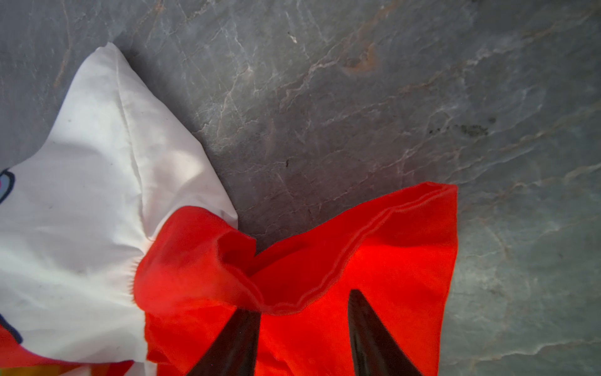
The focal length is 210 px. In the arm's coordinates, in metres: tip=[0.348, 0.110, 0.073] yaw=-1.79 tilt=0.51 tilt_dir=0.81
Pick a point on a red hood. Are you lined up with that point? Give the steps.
Red hood: at (390, 243)
Spot straight below the gripper: (338, 241)
Error right in the image: about 0.034 m
Error up in the image: about 0.010 m
Image right, in the arm's axes = (cos(yaw), sin(yaw)) = (cos(-1.79), sin(-1.79)) = (-0.217, -0.976)
Image up, in the arm's axes = (-sin(yaw), cos(yaw)) = (0.976, -0.217)
Move = error right * image right + error up * image up = 0.034 * (-0.217, -0.976) + 0.010 * (0.976, -0.217) = (0.002, -0.035) m
New position = tip + move = (0.348, 0.110) + (0.002, -0.035) = (0.350, 0.075) m
Distance to move = sqrt(0.002^2 + (-0.035)^2) = 0.035 m
Lined up (within 0.02 m)? 0.035 >= 0.02, so no
